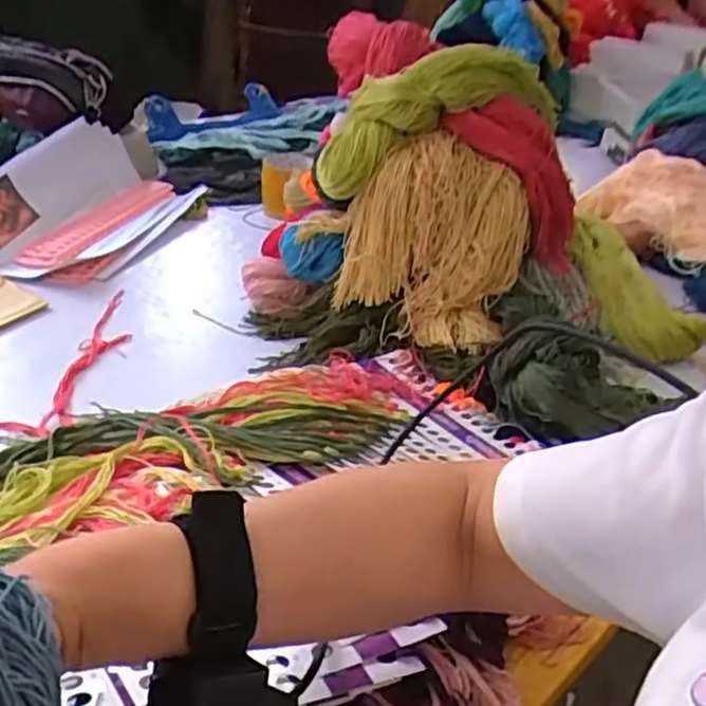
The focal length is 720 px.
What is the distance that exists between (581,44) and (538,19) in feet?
0.814

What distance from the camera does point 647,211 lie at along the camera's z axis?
1.090 metres

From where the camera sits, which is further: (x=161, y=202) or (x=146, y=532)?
(x=161, y=202)

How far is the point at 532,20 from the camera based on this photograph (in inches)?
79.59

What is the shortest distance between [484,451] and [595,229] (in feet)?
1.642

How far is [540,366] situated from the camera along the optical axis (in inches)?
26.27

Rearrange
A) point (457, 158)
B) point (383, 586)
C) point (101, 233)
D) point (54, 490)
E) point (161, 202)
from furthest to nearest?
point (161, 202), point (101, 233), point (457, 158), point (54, 490), point (383, 586)

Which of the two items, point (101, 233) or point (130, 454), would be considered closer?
point (130, 454)

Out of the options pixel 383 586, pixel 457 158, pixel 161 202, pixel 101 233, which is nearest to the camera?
pixel 383 586

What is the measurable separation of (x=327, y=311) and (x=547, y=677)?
462 mm

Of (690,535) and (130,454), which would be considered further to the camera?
(130,454)

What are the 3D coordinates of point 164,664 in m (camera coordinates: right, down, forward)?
(-0.073, 0.121, 0.278)

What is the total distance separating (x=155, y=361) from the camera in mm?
772

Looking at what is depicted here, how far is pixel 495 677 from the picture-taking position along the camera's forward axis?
43.8 centimetres

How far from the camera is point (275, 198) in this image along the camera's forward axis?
3.579 feet

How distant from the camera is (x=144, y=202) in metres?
1.150

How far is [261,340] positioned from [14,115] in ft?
2.223

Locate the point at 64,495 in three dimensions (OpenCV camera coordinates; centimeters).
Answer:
(-19.7, 9.7, 49.0)

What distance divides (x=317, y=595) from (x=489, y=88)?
67.5 cm

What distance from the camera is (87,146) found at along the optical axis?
1.109 m

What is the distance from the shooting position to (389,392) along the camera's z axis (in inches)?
26.80

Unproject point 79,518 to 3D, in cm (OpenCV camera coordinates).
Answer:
(-17.5, 10.6, 45.8)

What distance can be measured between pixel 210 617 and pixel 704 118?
1.289 m
